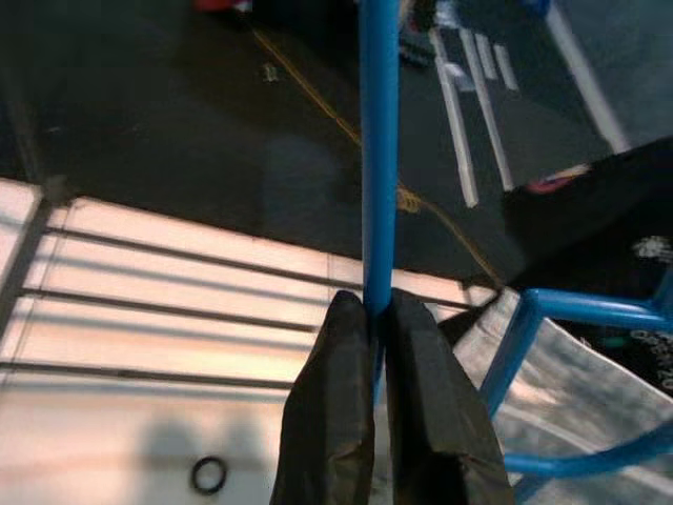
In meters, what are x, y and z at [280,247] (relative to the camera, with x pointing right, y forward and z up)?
(-0.116, 0.888, 0.007)

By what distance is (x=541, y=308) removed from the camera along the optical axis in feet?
0.476

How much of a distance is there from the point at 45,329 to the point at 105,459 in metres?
0.219

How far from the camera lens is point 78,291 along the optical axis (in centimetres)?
69.4

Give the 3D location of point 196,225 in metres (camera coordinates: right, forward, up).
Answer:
(-0.273, 0.829, 0.050)

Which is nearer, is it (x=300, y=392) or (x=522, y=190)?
(x=300, y=392)

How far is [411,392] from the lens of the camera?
0.222ft

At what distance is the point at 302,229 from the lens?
3.032 feet

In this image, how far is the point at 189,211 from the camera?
833 mm

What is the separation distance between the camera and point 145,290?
2.426 ft

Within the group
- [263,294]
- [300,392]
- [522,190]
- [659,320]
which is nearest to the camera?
[300,392]

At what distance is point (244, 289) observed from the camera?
32.21 inches

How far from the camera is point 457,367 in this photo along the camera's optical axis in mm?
73

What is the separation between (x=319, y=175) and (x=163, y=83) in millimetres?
393

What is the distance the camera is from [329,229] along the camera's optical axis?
3.133 feet

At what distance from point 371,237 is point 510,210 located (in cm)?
56.5

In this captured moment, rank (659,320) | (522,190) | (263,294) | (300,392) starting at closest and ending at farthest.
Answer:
(300,392) < (659,320) < (522,190) < (263,294)

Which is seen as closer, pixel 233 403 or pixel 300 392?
pixel 300 392

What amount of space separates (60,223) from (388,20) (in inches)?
32.15

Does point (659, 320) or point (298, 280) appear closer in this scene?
point (659, 320)

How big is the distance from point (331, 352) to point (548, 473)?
0.175 metres

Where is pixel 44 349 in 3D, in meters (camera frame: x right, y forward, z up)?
(-0.447, 0.649, -0.152)
